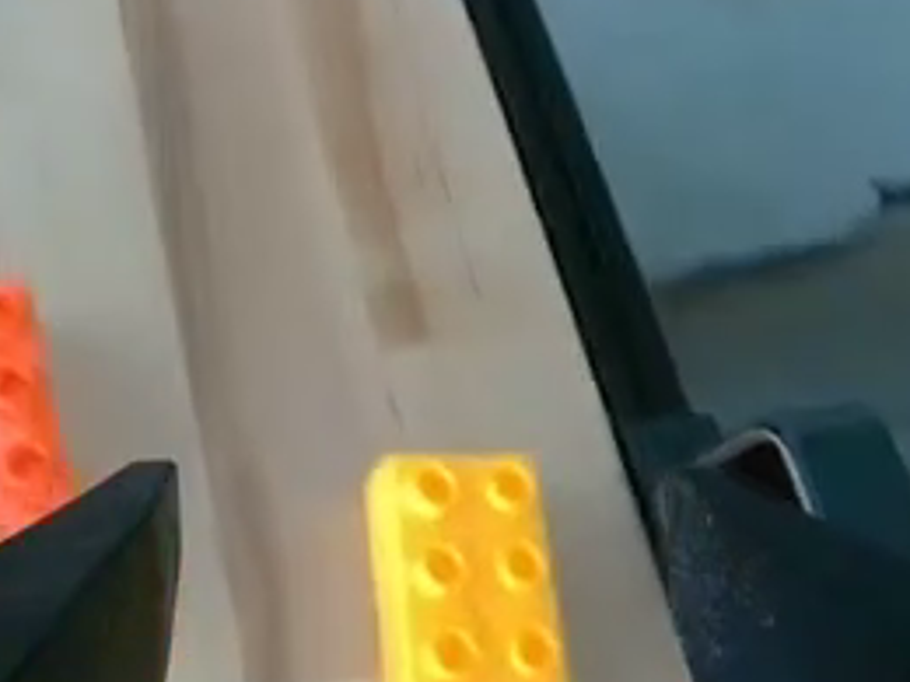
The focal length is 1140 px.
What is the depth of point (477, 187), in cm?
28.8
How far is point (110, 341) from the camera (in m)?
0.25
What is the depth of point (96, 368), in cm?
24.4
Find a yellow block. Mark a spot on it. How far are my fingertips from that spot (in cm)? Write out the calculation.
Where the fingertips would meet: at (445, 523), depth ≈ 11.0 cm
Yellow block: at (470, 613), depth ≈ 21.7 cm
Forward = object depth - fingertip depth = 21.7 - 11.0 = 10.7 cm
Right of the fingertips ≈ 1.5 cm
Down from the fingertips ≈ 3.6 cm
Distance = sqrt(forward^2 + right^2 + down^2) = sqrt(10.7^2 + 1.5^2 + 3.6^2) = 11.4 cm
